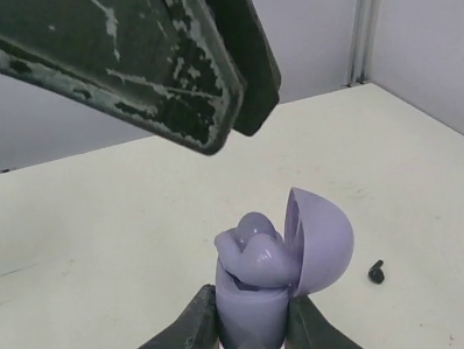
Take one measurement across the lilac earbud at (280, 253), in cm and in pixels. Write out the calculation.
Actual size ~ 4.6 cm
Endpoints: (222, 323), (326, 199)
Size in pixels = sqrt((326 - 222)**2 + (323 - 199)**2) = 162 px
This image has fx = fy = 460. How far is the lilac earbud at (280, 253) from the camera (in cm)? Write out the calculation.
Depth = focal length * actual size / size in pixels = 460 * 4.6 / 162 = 13.1 cm
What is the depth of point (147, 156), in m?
0.641
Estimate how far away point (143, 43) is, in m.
0.072
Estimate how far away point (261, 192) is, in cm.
57.6
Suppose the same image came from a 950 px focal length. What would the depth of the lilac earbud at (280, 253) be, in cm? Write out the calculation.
Depth = focal length * actual size / size in pixels = 950 * 4.6 / 162 = 27.0 cm
